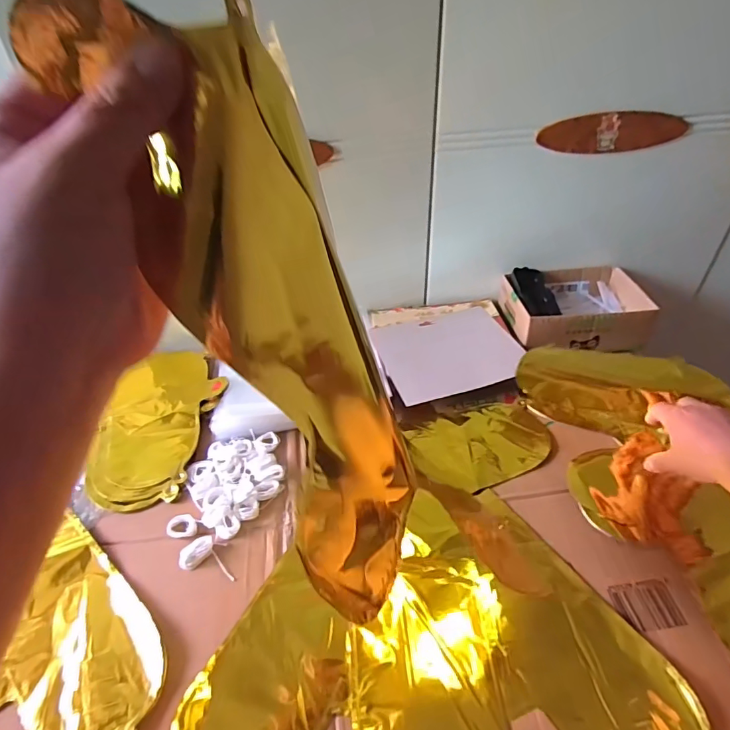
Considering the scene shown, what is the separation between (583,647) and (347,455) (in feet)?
1.064

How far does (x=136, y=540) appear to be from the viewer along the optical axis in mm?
504

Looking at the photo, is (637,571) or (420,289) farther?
(420,289)

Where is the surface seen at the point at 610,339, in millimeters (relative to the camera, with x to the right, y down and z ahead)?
(352, -38, 675)

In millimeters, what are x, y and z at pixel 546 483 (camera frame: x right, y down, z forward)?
(203, 132, 530)

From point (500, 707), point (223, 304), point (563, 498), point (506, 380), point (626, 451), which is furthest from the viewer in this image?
point (506, 380)

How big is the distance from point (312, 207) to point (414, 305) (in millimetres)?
589

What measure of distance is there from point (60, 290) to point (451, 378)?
1.810 ft

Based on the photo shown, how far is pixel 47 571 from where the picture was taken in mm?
469

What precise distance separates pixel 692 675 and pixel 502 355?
39.5 cm

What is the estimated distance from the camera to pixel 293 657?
41.2cm

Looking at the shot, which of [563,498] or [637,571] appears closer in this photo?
[637,571]

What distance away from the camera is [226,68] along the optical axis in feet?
0.516

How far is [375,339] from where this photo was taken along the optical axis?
69.2 centimetres

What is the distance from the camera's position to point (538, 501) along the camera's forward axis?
0.511 m

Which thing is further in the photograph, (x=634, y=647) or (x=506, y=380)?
(x=506, y=380)

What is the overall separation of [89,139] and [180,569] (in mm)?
435

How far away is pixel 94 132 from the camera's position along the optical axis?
0.140 m

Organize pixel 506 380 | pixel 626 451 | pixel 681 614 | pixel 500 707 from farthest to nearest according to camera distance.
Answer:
1. pixel 506 380
2. pixel 626 451
3. pixel 681 614
4. pixel 500 707

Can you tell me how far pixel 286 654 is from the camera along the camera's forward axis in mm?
414

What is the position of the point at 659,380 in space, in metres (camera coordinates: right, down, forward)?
(0.351, 0.018, 0.564)

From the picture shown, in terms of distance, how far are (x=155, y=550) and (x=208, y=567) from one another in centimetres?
6.4

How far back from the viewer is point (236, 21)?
16.0cm
